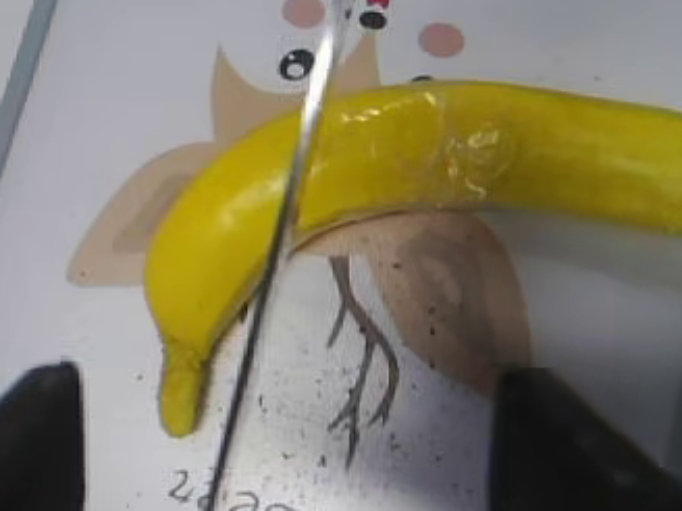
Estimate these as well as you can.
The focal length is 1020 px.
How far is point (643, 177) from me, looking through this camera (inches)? It's roughly 10.3 in from the lens.
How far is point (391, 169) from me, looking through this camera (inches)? It's roughly 10.5 in from the lens.
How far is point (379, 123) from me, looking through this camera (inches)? It's roughly 10.5 in from the lens.
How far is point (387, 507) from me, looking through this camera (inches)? It's roughly 3.5 in from the lens.
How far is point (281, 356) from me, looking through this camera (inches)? It's roughly 11.7 in from the lens.
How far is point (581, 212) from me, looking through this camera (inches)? It's roughly 10.6 in from the lens.
